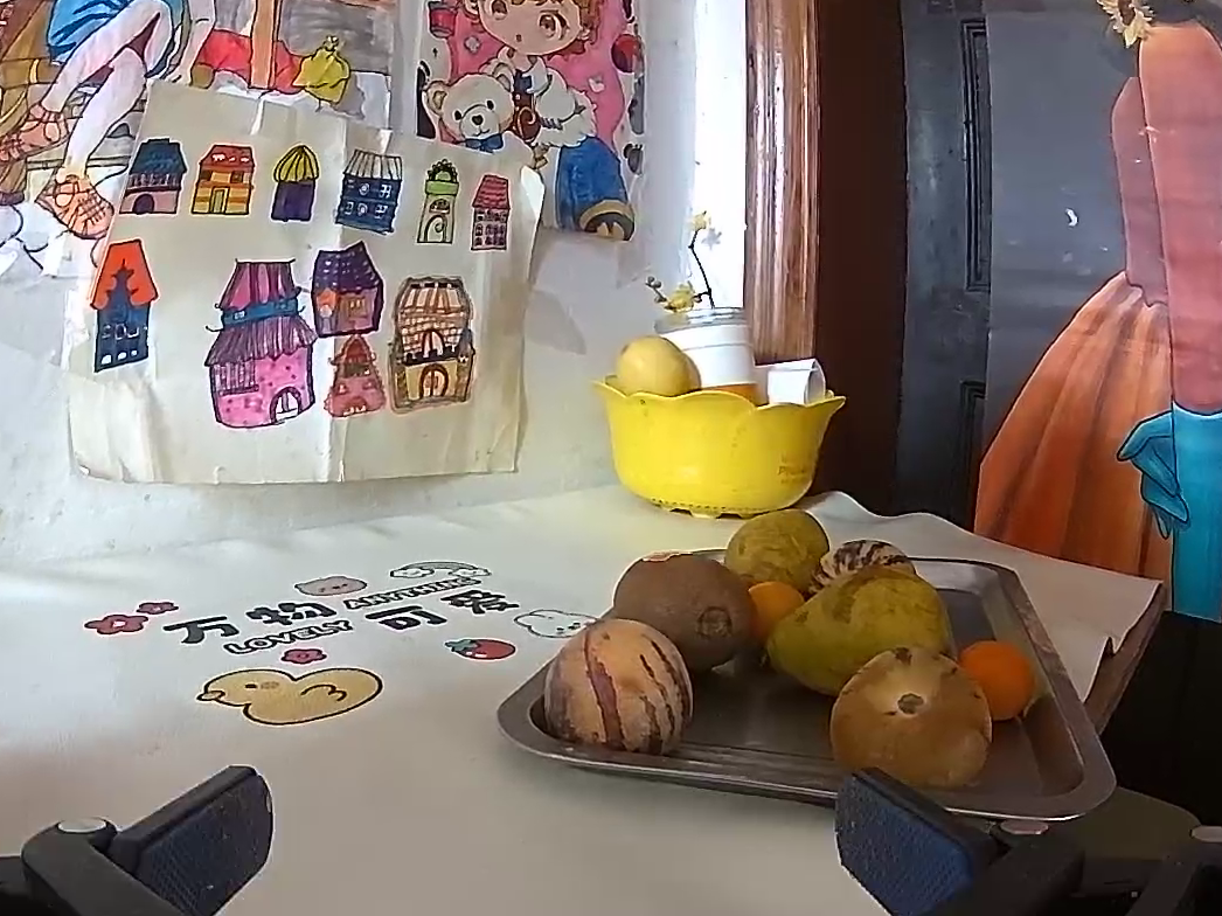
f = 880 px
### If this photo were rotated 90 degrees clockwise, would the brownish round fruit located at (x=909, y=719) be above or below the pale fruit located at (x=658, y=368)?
below

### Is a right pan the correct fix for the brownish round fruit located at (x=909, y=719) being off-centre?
yes

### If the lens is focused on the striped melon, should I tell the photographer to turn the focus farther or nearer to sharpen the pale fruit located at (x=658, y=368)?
farther

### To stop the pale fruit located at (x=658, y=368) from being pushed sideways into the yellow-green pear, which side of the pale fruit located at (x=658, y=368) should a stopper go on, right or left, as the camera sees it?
right

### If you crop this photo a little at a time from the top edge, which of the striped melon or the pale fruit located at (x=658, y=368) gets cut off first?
the pale fruit

